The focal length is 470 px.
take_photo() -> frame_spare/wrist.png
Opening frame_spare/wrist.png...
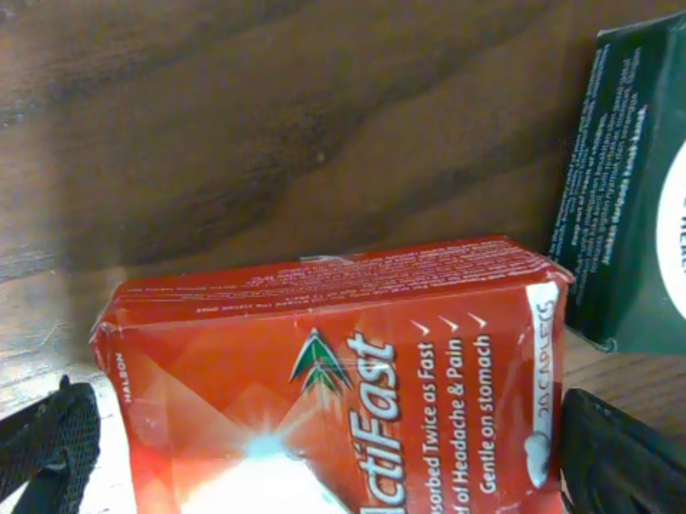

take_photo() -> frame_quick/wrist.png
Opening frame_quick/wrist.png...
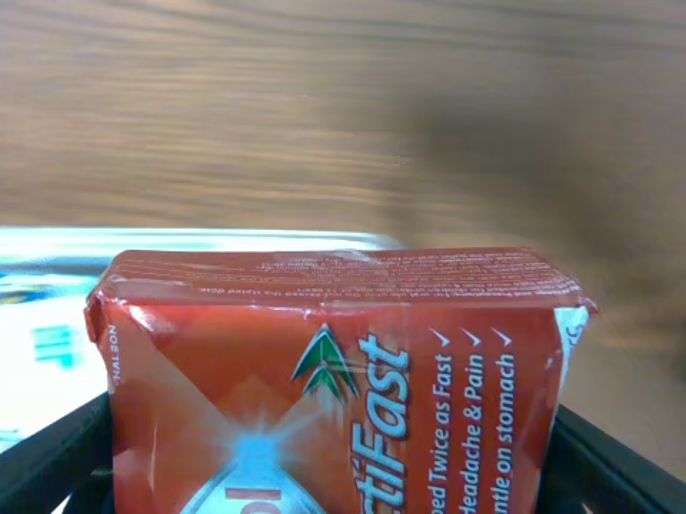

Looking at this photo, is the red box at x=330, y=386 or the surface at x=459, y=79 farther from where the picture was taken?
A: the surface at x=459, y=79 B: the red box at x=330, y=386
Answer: A: the surface at x=459, y=79
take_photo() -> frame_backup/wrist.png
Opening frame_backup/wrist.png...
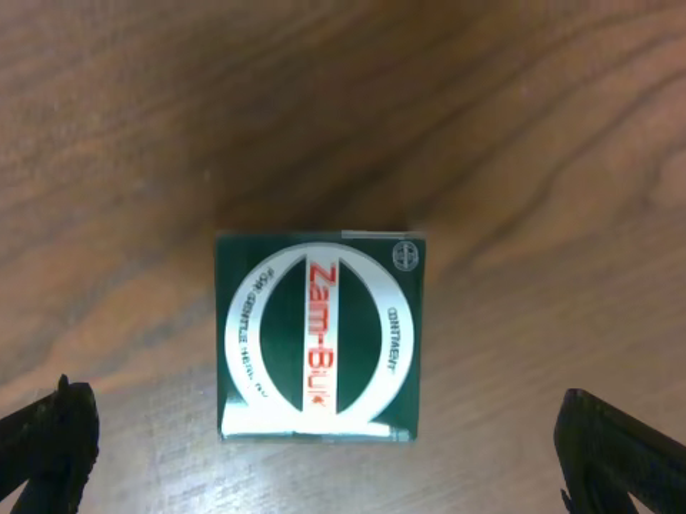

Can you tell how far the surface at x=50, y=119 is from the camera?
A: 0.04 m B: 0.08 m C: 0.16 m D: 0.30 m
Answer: C: 0.16 m
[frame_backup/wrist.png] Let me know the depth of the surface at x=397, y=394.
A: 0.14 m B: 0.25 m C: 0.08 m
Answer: A: 0.14 m
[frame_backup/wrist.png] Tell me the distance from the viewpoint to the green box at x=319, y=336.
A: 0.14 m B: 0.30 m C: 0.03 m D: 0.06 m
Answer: A: 0.14 m
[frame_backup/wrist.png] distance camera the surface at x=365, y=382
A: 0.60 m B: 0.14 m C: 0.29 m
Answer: B: 0.14 m
